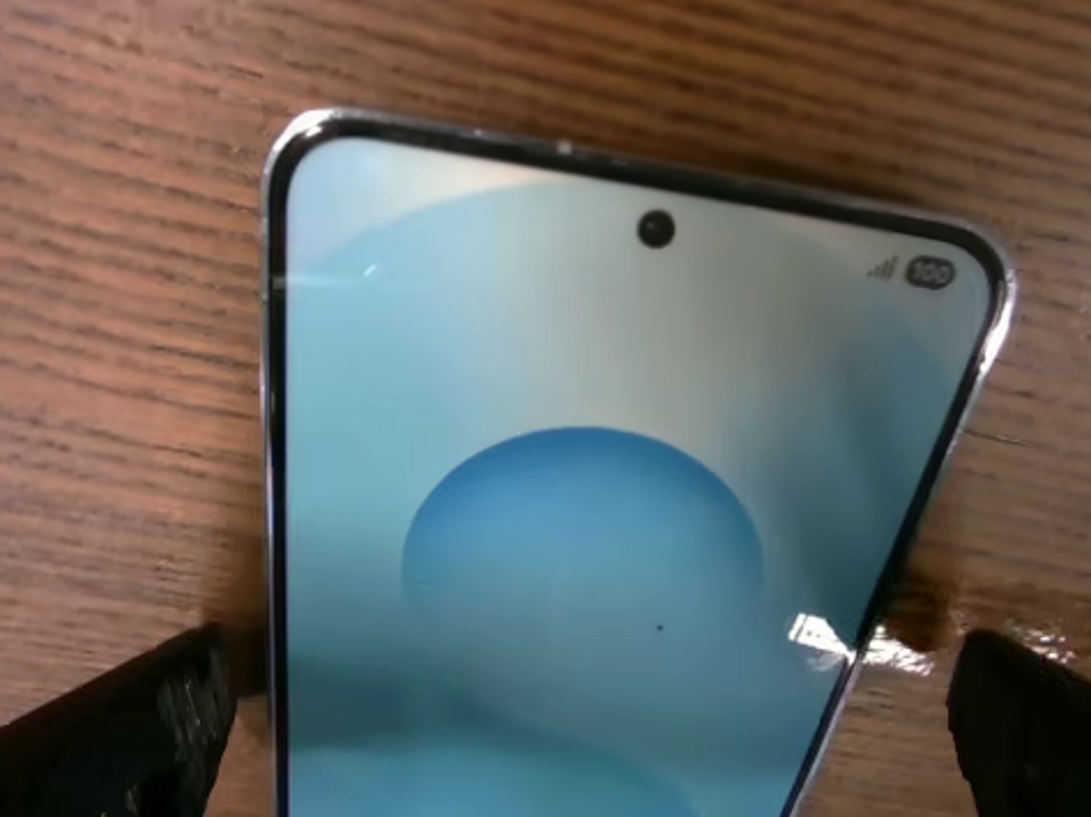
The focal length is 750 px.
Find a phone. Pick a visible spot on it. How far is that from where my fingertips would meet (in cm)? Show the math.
Where the fingertips would meet: pixel (592, 669), depth ≈ 9.5 cm
Phone: pixel (627, 364), depth ≈ 7.6 cm
Ahead = object depth - fingertip depth = 7.6 - 9.5 = -1.9 cm
Right of the fingertips ≈ 0.4 cm
Down from the fingertips ≈ -3.8 cm
Total distance = √(ahead² + right² + down²) = √((-1.9)² + 0.4² + (-3.8)²) = 4.3 cm
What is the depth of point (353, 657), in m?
0.090
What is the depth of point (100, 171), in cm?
7.2
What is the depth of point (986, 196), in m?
0.077
